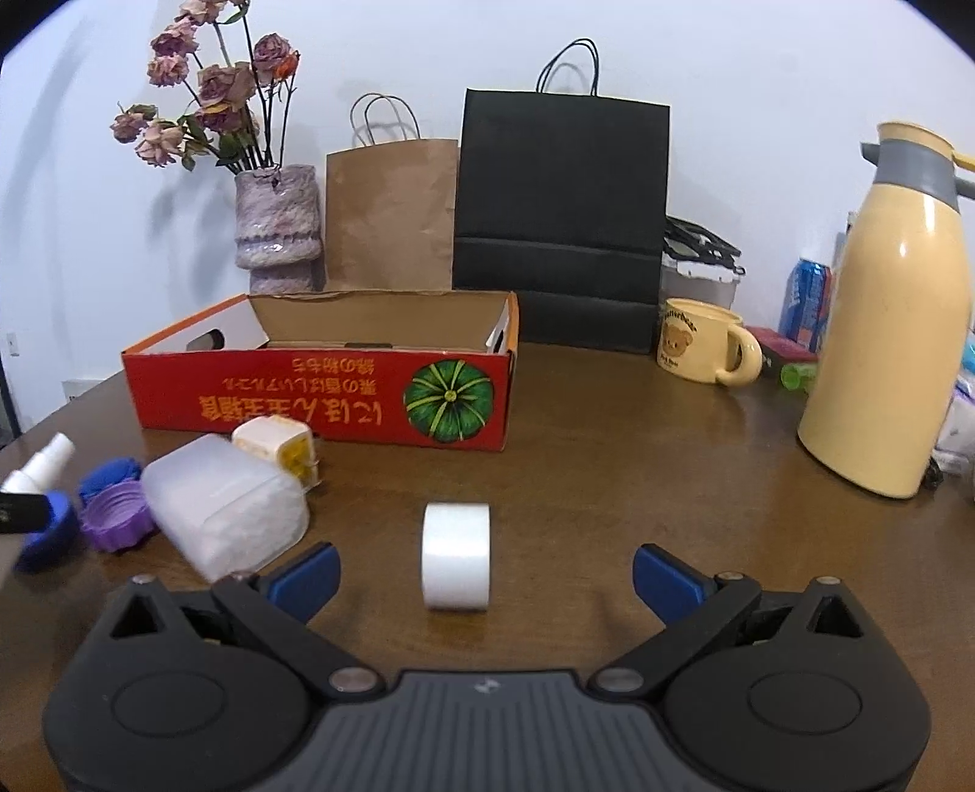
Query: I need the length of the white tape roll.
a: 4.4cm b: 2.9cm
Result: a
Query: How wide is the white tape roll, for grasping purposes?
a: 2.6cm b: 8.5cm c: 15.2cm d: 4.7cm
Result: a
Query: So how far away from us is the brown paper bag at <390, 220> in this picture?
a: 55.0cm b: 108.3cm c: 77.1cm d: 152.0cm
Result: a
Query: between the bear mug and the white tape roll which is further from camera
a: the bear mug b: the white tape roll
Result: a
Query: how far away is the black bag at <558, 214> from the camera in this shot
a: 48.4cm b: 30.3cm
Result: a
